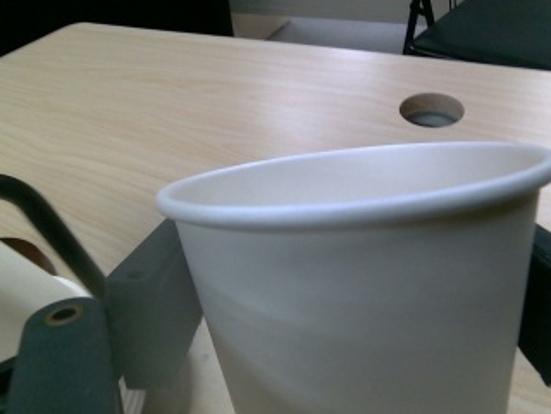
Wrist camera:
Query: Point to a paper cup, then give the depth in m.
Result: 360,285, 0.049 m
